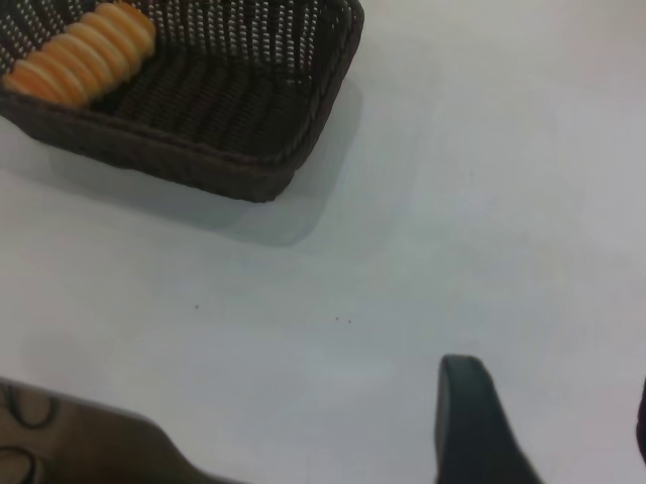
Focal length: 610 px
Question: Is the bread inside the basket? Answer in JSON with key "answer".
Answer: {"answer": "yes"}

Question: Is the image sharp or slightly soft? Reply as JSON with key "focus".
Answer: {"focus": "slightly soft"}

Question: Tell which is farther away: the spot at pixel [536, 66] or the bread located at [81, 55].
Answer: the spot at pixel [536, 66]

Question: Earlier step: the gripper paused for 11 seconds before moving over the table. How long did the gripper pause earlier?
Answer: The gripper paused for 11 seconds.

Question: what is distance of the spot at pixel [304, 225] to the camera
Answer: 20.1 inches

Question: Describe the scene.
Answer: A dark woven basket holding a striped orange-and-cream bread roll sits at the upper left of a white surface. Most of the surface is bare apart from a few tiny dark specks. Dark gripper parts show at the lower right, and a brownish object with dark curved shapes is at the lower left.

